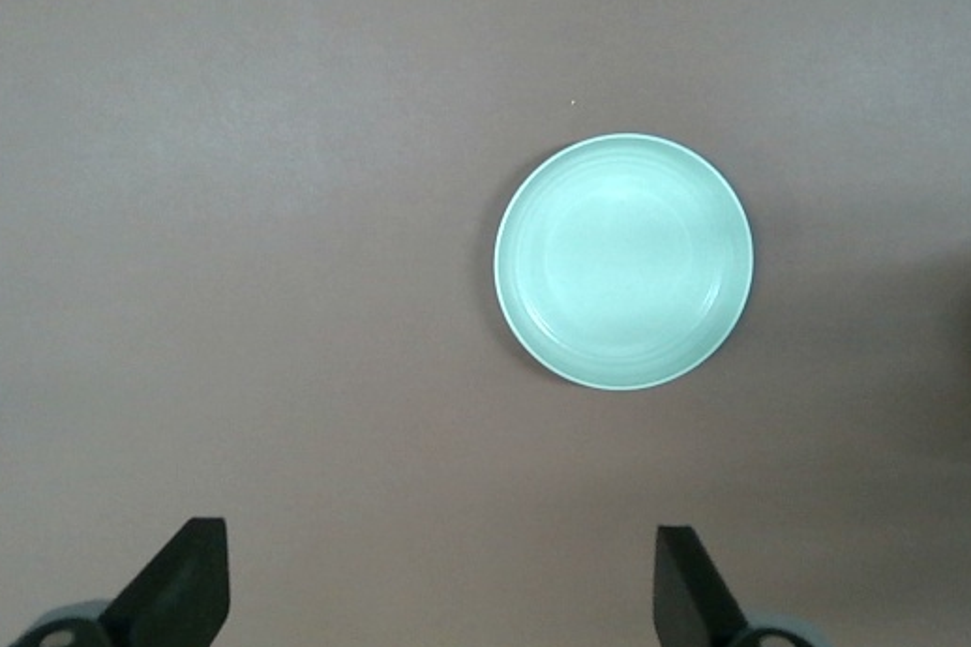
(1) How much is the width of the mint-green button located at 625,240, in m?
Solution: approximately 0.183 m
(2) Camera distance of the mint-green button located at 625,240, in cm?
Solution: approximately 53.4 cm
